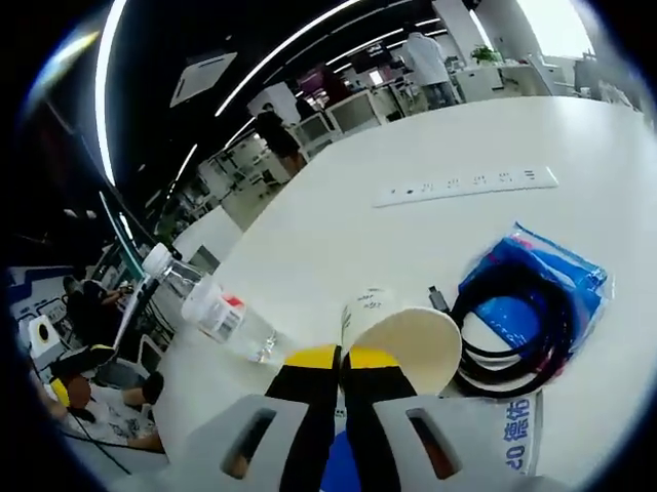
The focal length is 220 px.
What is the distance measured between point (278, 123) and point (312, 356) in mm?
3444

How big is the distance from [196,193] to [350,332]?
5.71m

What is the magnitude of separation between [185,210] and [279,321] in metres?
5.55

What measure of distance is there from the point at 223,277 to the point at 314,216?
27.8 centimetres

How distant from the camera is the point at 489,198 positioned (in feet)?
0.74

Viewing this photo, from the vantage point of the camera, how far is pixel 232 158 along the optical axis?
442.9 centimetres

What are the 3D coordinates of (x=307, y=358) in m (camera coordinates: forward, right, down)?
(0.092, -0.014, 0.051)

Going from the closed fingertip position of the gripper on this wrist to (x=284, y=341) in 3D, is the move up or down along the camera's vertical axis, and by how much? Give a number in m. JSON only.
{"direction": "down", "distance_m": 0.054}

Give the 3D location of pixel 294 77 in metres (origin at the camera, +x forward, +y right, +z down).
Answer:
(3.893, -1.051, -4.130)

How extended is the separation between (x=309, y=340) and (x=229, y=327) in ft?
0.29

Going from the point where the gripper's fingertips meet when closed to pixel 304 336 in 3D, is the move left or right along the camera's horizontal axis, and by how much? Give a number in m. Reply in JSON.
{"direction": "left", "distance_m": 0.049}

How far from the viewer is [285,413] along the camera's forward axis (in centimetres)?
5.3

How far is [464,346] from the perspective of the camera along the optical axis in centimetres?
12.9

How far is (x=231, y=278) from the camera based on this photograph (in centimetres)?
45.1

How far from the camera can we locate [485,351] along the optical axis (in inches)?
4.59

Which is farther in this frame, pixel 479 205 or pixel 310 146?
pixel 310 146

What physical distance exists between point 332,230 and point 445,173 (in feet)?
0.70

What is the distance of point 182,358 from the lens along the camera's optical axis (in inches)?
12.92

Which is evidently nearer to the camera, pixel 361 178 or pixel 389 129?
pixel 361 178

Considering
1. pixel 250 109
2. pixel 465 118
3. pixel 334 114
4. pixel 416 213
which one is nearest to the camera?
pixel 416 213

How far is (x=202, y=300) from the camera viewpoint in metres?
0.17

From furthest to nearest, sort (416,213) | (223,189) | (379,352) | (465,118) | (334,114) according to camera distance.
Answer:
(223,189) → (334,114) → (465,118) → (416,213) → (379,352)

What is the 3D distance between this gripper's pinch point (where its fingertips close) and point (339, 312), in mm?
105

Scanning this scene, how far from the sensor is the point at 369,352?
0.312 ft

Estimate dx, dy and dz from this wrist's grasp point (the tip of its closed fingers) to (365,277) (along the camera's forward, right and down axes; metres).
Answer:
(0.121, 0.021, -0.024)

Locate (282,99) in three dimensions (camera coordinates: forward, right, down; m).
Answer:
(4.169, -1.323, -3.598)

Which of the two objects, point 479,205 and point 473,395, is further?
point 479,205
